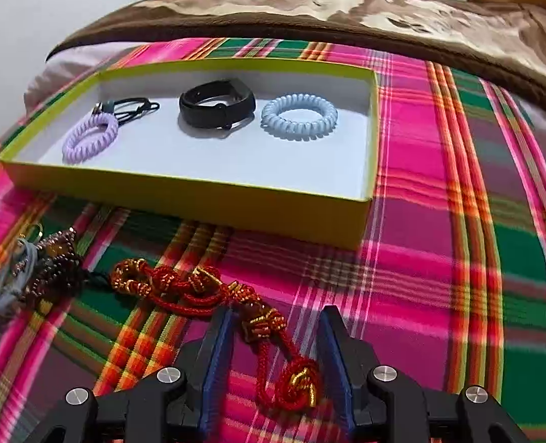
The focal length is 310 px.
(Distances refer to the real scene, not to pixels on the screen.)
how far between the spot at (178, 113) and the spot at (335, 292)
Answer:
about 191 millimetres
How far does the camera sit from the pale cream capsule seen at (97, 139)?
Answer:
I don't see the pale cream capsule anywhere in the frame.
Which is further into the scene, the spot at (243, 200) or the spot at (315, 428)?
Answer:
the spot at (243, 200)
Does this frame include the yellow tray?
Answer:
yes
